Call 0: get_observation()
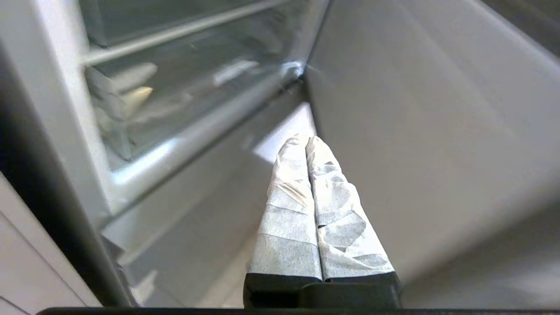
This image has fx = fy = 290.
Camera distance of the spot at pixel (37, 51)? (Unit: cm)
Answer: 20.1
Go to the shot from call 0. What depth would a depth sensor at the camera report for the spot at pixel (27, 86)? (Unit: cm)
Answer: 21.2
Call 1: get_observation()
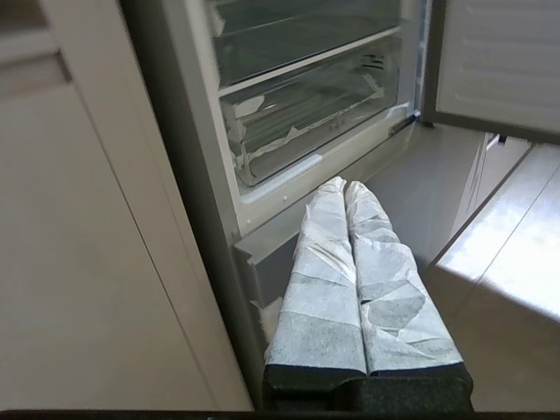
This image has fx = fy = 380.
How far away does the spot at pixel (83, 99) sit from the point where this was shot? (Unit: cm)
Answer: 46.5
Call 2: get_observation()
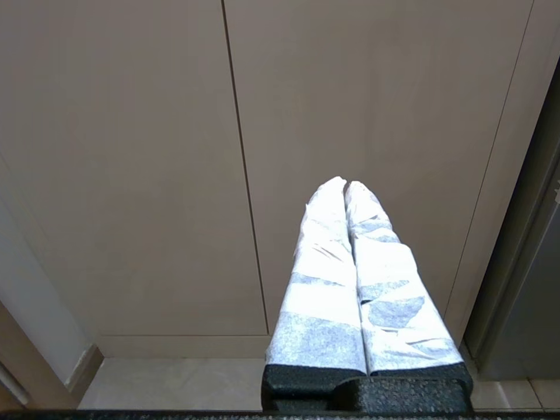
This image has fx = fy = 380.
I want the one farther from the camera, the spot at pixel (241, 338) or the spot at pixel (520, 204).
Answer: spot at pixel (241, 338)
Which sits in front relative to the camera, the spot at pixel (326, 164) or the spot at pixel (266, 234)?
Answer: spot at pixel (326, 164)
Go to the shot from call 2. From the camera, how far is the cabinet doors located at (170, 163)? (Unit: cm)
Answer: 94.1
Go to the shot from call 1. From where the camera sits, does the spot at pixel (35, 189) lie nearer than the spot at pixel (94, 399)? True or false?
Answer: true
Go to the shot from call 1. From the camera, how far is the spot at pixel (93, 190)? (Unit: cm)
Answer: 53.1
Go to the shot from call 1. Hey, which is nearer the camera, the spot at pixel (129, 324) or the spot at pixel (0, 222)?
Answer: spot at pixel (0, 222)
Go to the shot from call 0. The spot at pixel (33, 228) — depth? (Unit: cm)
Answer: 31.6
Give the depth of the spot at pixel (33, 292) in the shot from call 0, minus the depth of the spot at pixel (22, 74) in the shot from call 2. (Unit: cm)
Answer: -45.8
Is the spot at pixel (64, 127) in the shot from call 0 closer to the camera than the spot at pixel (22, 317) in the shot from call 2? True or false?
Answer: true
